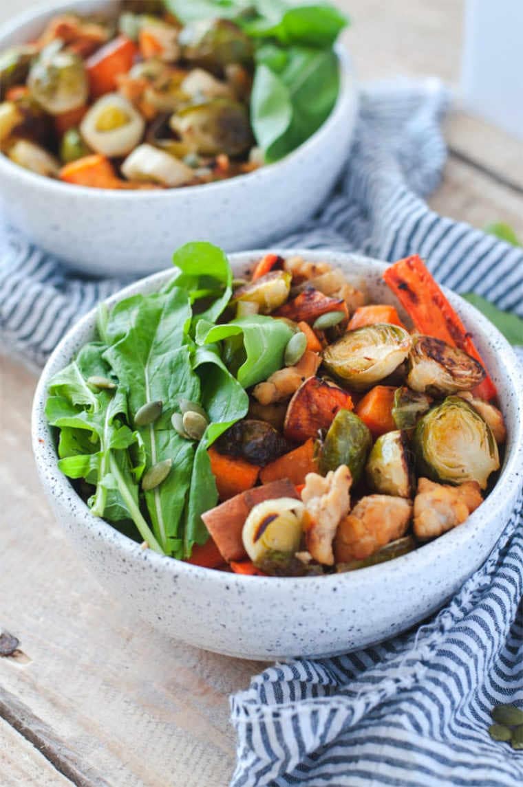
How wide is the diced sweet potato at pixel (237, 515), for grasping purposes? 1.9 centimeters
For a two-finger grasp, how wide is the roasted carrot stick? 1.5 centimeters
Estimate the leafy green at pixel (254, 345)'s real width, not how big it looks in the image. 2.6 centimeters
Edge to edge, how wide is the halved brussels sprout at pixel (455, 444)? 2.9 centimeters
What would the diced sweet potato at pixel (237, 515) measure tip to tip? 2.9 centimeters
